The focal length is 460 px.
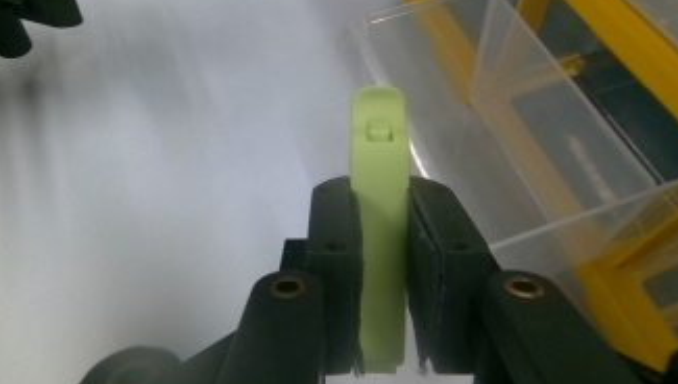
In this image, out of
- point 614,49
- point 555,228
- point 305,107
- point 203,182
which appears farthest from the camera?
point 305,107

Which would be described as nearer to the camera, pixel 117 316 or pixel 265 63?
pixel 117 316

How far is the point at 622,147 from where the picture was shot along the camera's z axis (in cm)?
16.3

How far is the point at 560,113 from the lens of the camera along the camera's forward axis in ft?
0.628

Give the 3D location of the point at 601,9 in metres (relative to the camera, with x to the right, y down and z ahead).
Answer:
(0.101, -0.070, 0.172)

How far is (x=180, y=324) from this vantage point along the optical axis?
238mm

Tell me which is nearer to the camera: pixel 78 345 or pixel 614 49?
pixel 614 49

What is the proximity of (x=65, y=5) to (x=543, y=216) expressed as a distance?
0.265 metres

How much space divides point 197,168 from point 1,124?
0.154 m

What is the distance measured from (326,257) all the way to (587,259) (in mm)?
185

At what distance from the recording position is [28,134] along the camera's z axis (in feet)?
1.016

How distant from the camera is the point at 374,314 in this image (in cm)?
9.1

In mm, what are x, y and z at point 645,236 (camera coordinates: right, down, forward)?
(129, 19, 190)

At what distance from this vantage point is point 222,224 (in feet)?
0.874

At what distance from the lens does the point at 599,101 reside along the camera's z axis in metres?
0.201

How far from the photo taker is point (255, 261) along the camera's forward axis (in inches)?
9.96

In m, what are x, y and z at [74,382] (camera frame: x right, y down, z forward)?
(-0.133, 0.096, 0.226)

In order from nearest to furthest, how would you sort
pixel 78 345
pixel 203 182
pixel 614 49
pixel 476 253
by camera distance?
pixel 476 253 < pixel 614 49 < pixel 78 345 < pixel 203 182

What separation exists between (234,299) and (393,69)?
0.145m

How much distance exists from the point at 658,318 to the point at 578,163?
78mm

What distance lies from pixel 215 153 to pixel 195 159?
0.014m

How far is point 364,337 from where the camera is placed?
0.302ft
